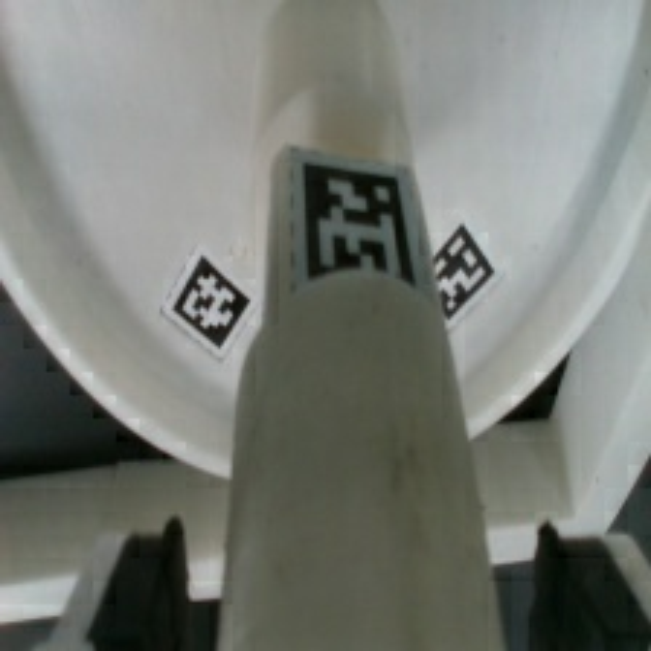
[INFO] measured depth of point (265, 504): 7 cm
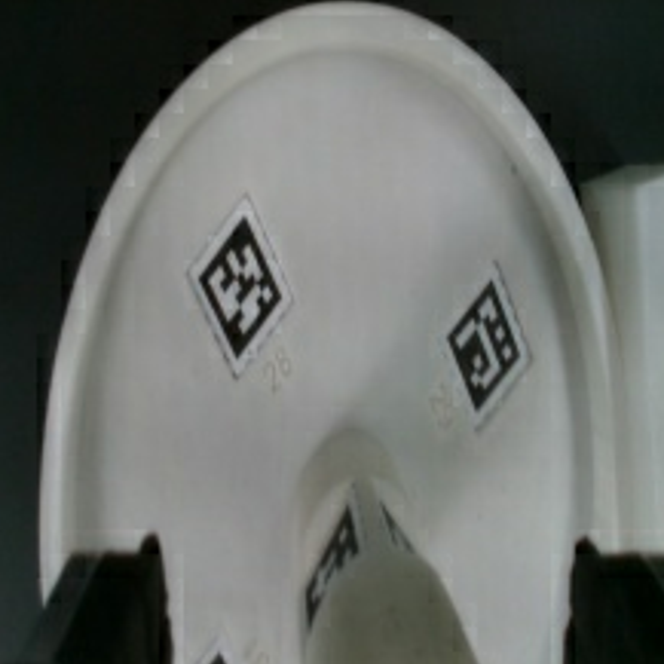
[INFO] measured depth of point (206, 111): 15 cm
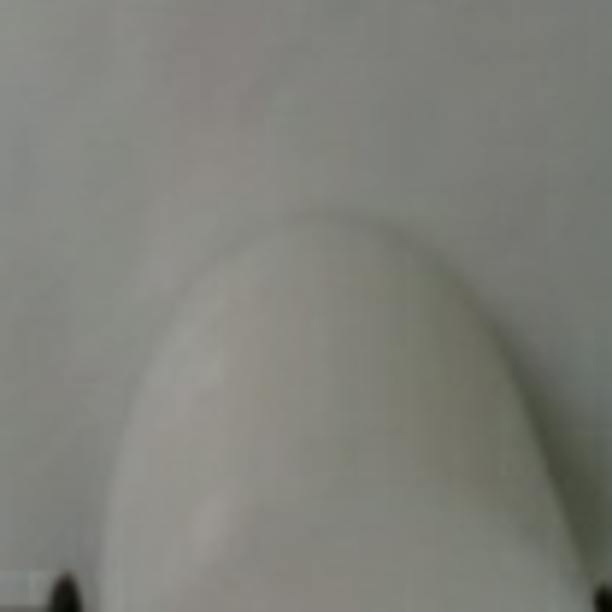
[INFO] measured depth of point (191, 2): 8 cm
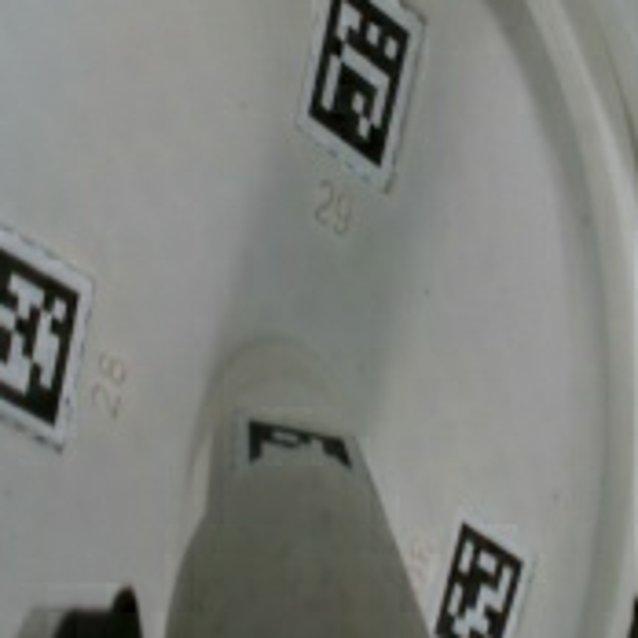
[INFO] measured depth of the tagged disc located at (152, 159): 15 cm
